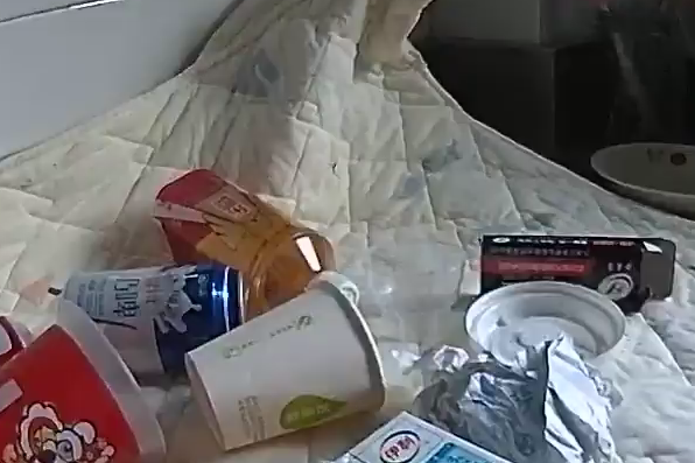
[request] If you covered the left half of this photo with your hand, would most of the red snack cup seen at (63, 416) still be visible?
[reply] No
[request] If the robot clears objects from right to left in the image, which does it pick first, the red snack cup seen at (63, 416) or the white paper cup seen at (302, 364)?
[reply] The white paper cup
